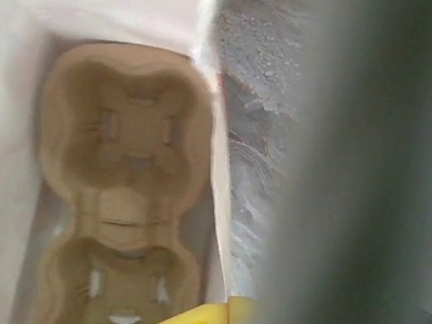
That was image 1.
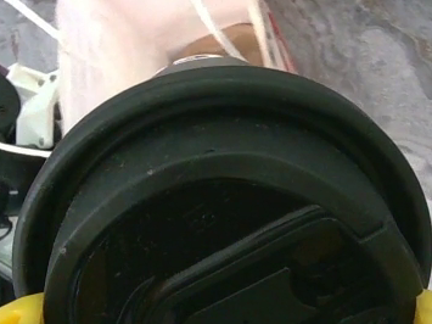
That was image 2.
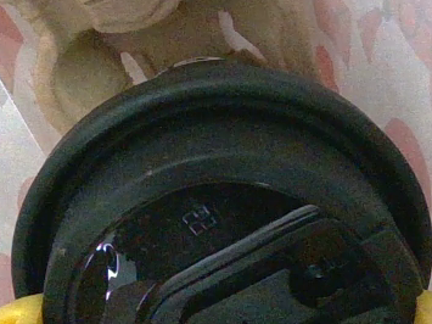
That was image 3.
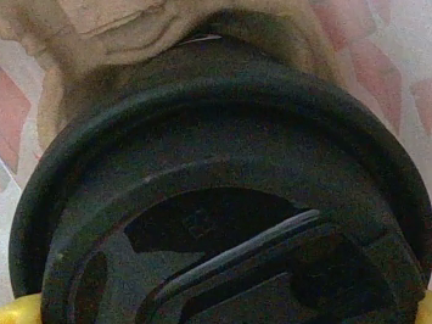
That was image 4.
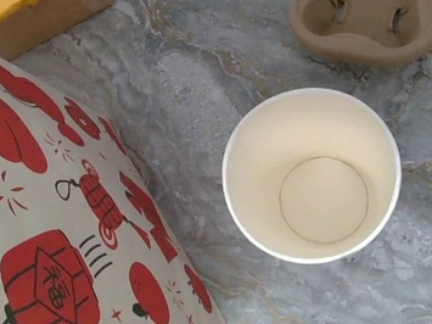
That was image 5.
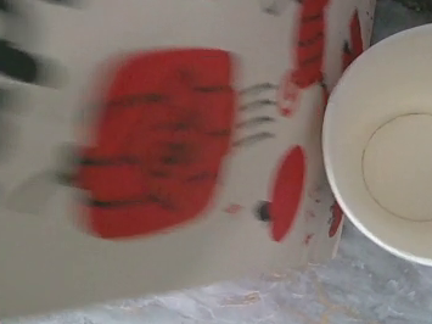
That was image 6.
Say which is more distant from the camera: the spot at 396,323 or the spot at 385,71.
spot at 396,323
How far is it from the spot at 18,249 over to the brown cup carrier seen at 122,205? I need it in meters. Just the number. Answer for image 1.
0.073
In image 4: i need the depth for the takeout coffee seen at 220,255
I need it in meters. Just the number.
0.080
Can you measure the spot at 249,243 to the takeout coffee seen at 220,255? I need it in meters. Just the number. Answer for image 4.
0.005
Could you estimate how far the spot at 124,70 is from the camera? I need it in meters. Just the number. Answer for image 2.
0.364
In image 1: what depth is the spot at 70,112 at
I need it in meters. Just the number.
0.267
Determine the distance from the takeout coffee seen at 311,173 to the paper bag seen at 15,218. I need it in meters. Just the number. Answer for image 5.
0.213
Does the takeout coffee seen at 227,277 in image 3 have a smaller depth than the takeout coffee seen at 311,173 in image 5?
Yes.
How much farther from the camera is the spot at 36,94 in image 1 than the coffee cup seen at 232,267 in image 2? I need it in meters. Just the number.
0.187
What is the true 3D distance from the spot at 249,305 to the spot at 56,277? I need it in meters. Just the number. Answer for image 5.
0.197
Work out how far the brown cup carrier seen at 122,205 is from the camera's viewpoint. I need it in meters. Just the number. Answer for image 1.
0.263
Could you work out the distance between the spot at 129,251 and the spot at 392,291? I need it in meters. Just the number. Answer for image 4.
0.046
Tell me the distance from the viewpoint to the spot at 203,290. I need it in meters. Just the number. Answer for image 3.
0.075
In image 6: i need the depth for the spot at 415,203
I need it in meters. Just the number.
0.264
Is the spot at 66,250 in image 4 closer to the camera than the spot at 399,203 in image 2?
Yes.
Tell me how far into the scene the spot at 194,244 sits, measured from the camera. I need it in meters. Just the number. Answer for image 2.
0.085
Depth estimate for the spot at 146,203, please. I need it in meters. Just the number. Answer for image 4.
0.073
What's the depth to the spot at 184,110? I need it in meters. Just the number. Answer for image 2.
0.086
